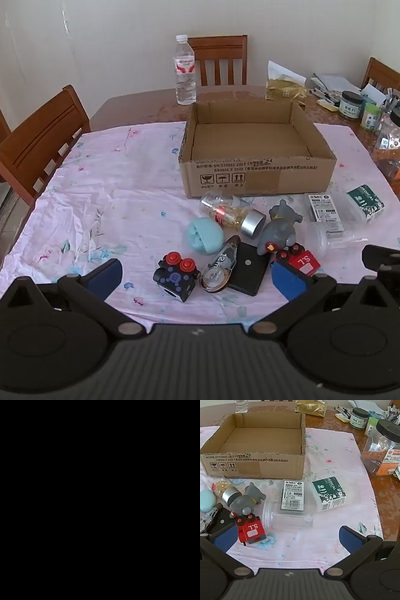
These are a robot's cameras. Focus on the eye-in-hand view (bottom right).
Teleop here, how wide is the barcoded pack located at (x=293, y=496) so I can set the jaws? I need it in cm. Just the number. 4.5
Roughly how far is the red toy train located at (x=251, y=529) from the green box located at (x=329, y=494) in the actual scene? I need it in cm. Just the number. 16.2
